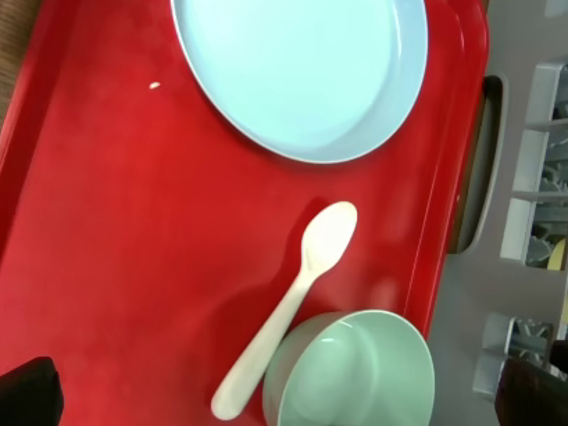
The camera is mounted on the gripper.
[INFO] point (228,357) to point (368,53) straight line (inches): 9.1
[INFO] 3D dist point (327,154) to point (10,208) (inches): 7.3
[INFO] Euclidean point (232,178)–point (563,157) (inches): 9.2
